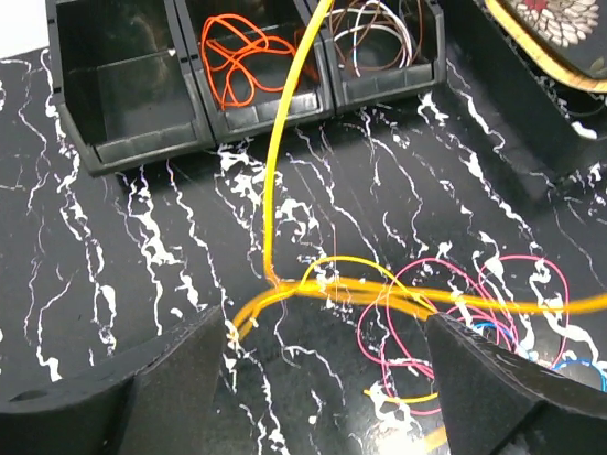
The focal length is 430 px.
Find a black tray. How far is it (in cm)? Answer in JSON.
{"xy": [127, 99], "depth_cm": 46.5}
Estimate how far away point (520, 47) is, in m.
0.450
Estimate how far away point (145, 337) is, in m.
0.367
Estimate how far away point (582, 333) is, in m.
0.368
